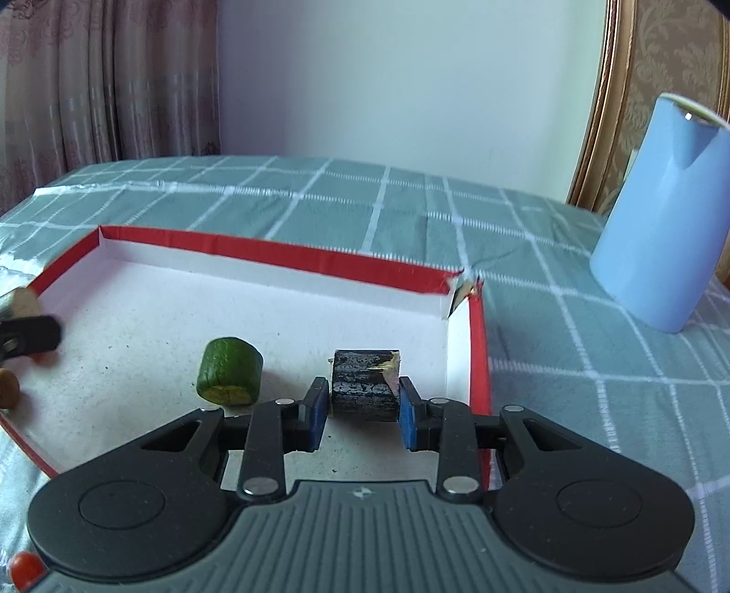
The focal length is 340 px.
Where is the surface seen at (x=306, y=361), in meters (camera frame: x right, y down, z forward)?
(-0.031, 0.033, 0.195)

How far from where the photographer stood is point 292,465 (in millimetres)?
146

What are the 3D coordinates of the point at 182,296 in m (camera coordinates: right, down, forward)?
(-0.130, -0.006, 0.227)

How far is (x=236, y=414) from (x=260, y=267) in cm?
11.1

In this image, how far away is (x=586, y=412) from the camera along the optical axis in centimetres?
17.6

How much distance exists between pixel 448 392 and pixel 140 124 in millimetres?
1103

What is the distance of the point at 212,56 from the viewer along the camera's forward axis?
36.32 inches

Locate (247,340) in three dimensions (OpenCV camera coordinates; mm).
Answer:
(-70, 22, 202)

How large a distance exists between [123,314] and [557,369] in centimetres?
31.1

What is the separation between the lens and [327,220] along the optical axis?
339 millimetres

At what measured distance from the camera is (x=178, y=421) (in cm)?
7.9

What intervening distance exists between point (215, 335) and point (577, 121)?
96.1 cm

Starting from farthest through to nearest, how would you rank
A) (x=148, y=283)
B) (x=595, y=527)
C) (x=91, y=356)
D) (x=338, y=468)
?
(x=148, y=283) > (x=91, y=356) > (x=338, y=468) > (x=595, y=527)

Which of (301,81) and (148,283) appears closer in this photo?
(148,283)

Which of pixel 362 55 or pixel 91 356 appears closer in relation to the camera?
pixel 91 356

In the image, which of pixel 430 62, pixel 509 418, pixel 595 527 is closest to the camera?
pixel 595 527

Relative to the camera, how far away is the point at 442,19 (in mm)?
665

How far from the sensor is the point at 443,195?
0.43 metres

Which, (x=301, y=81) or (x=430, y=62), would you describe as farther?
(x=301, y=81)

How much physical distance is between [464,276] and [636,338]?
195 mm

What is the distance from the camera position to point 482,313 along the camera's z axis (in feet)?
0.62

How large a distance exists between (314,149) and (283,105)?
0.20m

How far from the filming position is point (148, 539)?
0.04m
